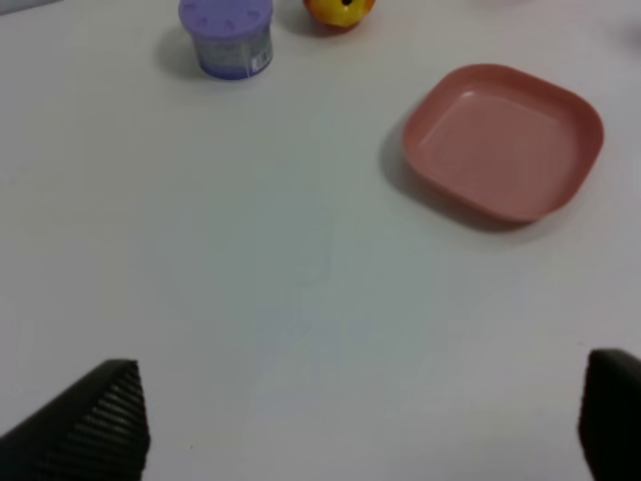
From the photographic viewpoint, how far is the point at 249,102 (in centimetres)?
49.4

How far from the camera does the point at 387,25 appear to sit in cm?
54.6

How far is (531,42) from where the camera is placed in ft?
1.750

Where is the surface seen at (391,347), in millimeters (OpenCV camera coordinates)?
(40, 63, 373)

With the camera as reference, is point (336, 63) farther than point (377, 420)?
Yes

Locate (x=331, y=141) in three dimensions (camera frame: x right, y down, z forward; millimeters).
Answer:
(4, -79, 470)

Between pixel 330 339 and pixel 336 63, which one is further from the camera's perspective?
pixel 336 63

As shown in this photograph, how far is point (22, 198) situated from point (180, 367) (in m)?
0.186

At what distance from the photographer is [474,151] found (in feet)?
1.531

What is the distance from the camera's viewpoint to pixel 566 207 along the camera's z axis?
0.436 metres

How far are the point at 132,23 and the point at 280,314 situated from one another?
328 mm

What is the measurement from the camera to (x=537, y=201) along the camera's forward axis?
444 mm

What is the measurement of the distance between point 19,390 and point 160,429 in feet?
0.299

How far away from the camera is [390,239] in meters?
0.417

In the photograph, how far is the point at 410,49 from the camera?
1.733 ft

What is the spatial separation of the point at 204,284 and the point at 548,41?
36.6cm

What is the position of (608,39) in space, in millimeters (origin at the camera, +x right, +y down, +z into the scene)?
(247, -179, 538)

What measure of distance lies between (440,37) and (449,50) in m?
0.018

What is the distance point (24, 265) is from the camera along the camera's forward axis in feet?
1.355

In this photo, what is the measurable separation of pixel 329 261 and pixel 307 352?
0.067 metres
